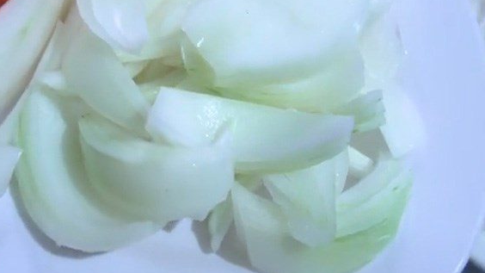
Q: Longest side of the sliced onion wedge at (248, 129) — how long? Answer in inches. Tell me briefly.
A: The maximum extent of the sliced onion wedge at (248, 129) is roughly 2.3 inches.
Q: Is the breadth of the sliced onion wedge at (248, 129) smaller than 2 inches? (Y/N)
A: Y
